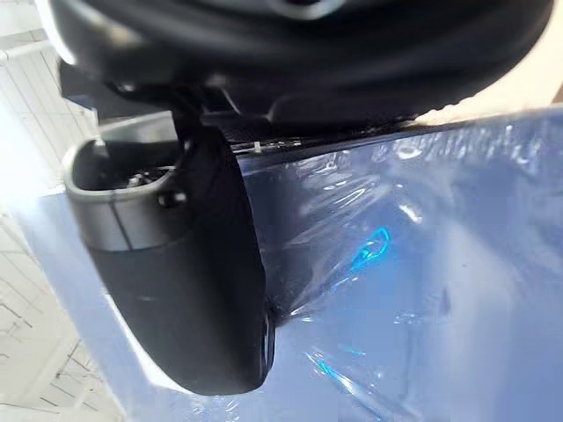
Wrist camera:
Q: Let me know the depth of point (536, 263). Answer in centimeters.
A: 6.7 cm
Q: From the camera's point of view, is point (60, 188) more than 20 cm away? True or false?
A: false
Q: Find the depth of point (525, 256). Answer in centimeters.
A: 6.7 cm
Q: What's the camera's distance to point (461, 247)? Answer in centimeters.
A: 6.6 cm
